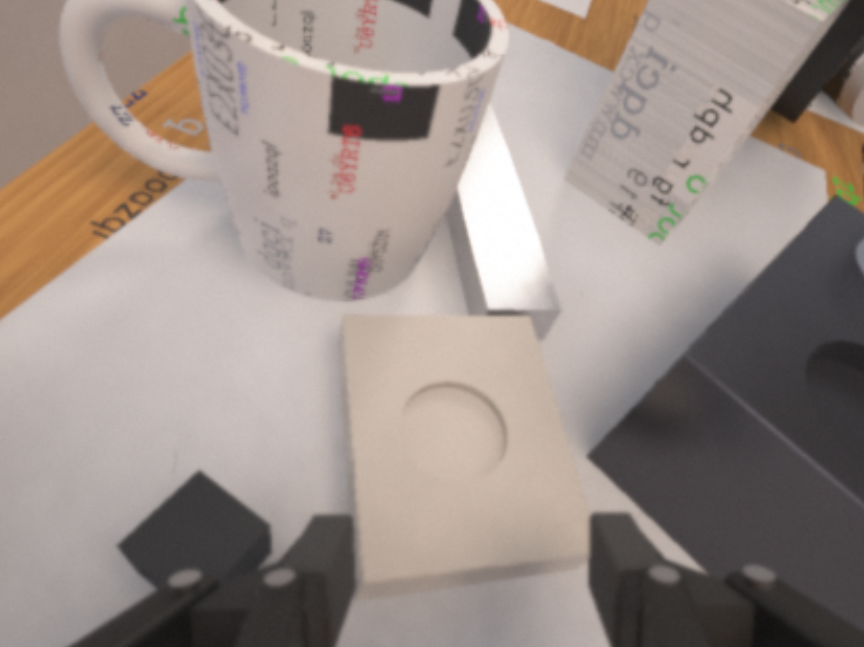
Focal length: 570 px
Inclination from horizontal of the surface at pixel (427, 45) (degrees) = 88
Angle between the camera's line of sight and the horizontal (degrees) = 51
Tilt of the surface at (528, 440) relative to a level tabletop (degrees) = 0
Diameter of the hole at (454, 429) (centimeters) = 3.2
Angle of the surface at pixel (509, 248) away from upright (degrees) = 90
